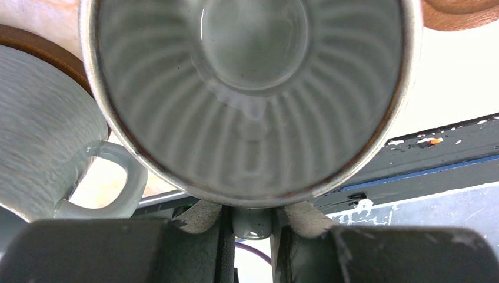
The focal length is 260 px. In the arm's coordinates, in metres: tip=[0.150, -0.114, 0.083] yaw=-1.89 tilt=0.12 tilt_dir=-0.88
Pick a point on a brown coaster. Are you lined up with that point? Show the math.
Brown coaster: pixel (451, 15)
Where the gripper would land: (248, 102)
Gap right in the image ≈ 0.124 m
Gap up in the image ≈ 0.067 m
Image right, in the arm's axes = (cos(yaw), sin(yaw)) = (cos(-1.89), sin(-1.89)) = (-0.314, -0.949)
Image up, in the arm's axes = (-sin(yaw), cos(yaw)) = (0.949, -0.314)
Move = gap right * image right + gap up * image up = 0.124 * (-0.314, -0.949) + 0.067 * (0.949, -0.314) = (0.025, -0.139) m
New position = tip + move = (0.150, -0.114) + (0.025, -0.139) = (0.175, -0.253) m
Length of the move = sqrt(0.025^2 + (-0.139)^2) = 0.141 m
Lined up (within 0.02 m)? 0.141 >= 0.02, so no
